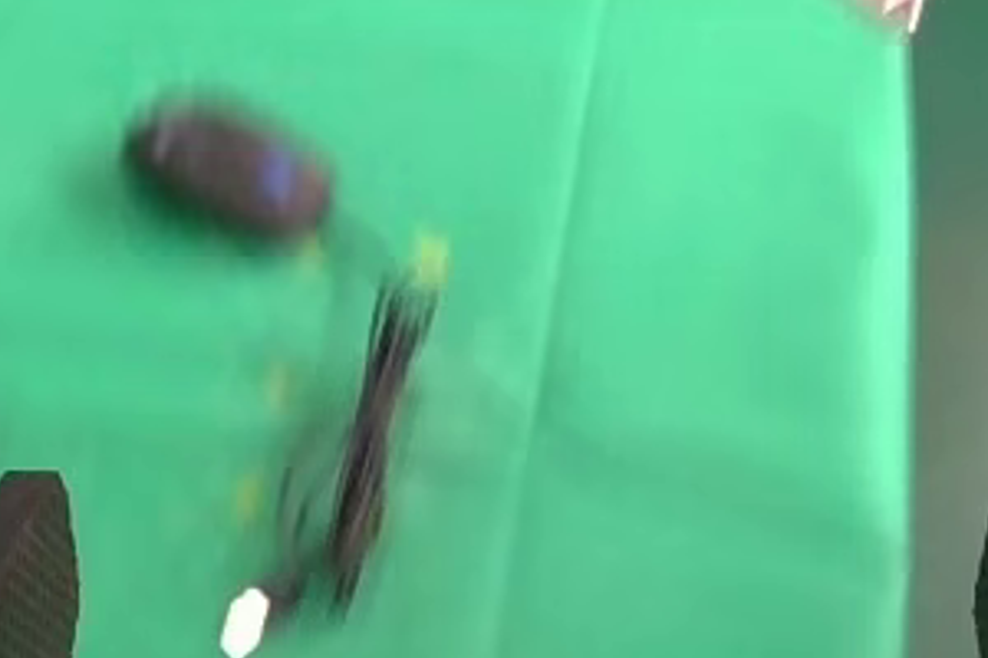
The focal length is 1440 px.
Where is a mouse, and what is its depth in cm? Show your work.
Location: (228, 169)
Endpoints: (135, 122), (327, 217)
Size in pixels = √((327 - 135)² + (217 - 122)²) = 214 px
Actual size ≈ 10.2 cm
Distance = focal length × actual size / size in pixels = 1440 × 10.2 / 214 = 68.6 cm
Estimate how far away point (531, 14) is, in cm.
77.5
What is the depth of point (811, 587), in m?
0.568
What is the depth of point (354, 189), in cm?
69.5
